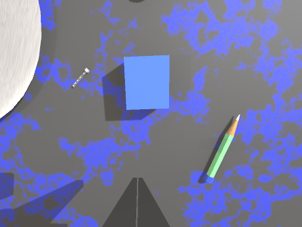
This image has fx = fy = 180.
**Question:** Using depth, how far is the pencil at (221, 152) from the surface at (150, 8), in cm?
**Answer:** 18.6 cm

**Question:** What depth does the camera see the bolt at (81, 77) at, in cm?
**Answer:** 21.1 cm

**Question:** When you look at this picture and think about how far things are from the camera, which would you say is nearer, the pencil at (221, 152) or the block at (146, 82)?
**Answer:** the block

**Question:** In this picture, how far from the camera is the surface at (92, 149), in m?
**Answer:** 0.230 m

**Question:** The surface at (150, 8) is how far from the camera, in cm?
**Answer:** 20.7 cm

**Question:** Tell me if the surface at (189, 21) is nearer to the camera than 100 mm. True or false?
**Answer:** false

